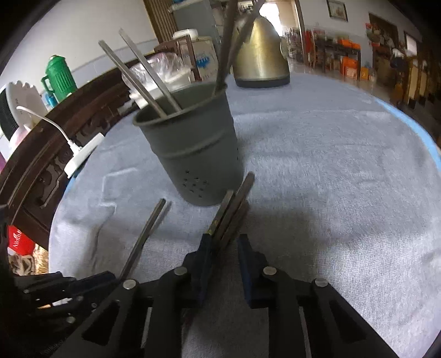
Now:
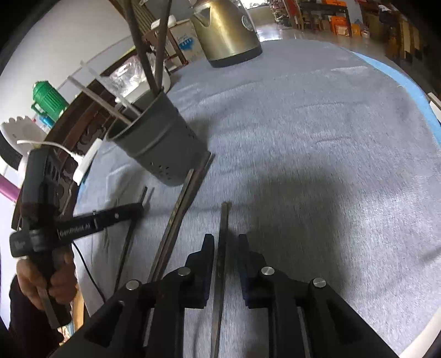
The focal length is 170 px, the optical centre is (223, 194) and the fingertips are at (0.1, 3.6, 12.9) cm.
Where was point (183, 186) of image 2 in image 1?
[219, 208]
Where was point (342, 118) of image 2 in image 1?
[375, 160]
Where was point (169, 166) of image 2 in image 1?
[207, 181]
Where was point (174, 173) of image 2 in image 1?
[210, 191]
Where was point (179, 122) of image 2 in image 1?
[232, 132]
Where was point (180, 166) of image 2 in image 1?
[218, 184]
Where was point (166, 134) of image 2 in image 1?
[218, 140]
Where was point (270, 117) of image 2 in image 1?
[312, 150]
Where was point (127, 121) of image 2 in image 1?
[161, 112]
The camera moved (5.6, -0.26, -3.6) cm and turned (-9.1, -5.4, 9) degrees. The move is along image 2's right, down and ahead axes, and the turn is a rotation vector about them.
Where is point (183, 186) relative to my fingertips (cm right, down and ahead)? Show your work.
Same point in image 1: (219, 208)
Lens distortion: small
With the camera's turn undone = (219, 208) rotated by (9.1, 5.4, -9) degrees = (235, 180)
Parallax in x = 235 - 183 = 52 px
Pixels from centre = 235 - 223 = 12 px
Depth = (focal length · move right - pixels from centre · move ahead) / parallax = (170 · 5.6 - 12 · (-3.6)) / 52 = (952 - (-43.2)) / 52 = 995.2 / 52 = 19.1 cm
Right of the camera = (x - centre x) · depth / focal length = (183 - 223) · 19.1 / 170 = -4.5 cm
Down from the camera = (y - centre y) · depth / focal length = (186 - 194) · 19.1 / 170 = -0.9 cm
Offset = (right, down, depth) - fingertips = (-4.5, -0.9, 19.1) - (0.1, 3.6, 12.9) = (-4.6, -4.5, 6.2) cm
Between the fingers? no
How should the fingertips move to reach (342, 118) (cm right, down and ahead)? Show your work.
Same point in image 1: (375, 160)
Lens distortion: too large to triangulate
Depth ≈ 16.1 cm
Right of the camera ≈ 15.3 cm
Down from the camera ≈ -9.8 cm
Offset = (right, down, depth) - fingertips = (15.3, -9.8, 16.1) - (0.1, 3.6, 12.9) = (15.2, -13.4, 3.2) cm
Between the fingers? no
